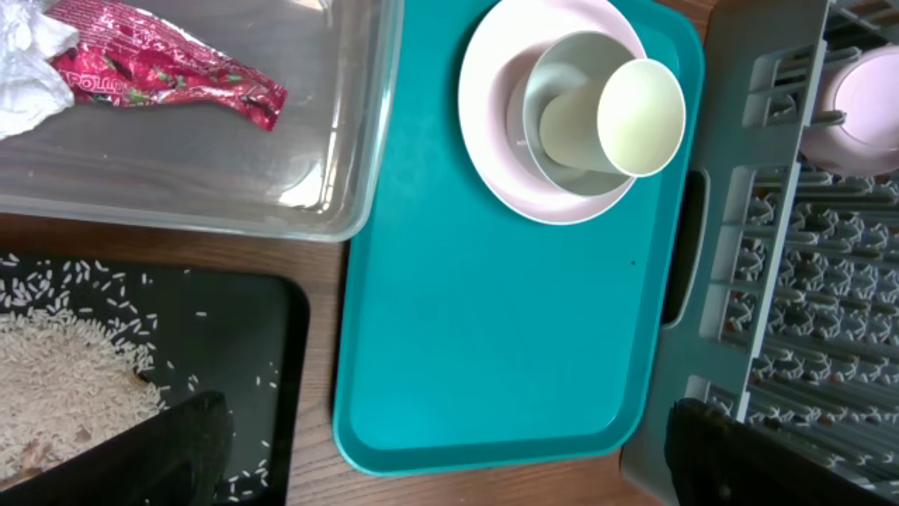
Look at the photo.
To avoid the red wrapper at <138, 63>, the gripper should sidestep right.
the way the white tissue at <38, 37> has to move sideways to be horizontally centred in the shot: right.
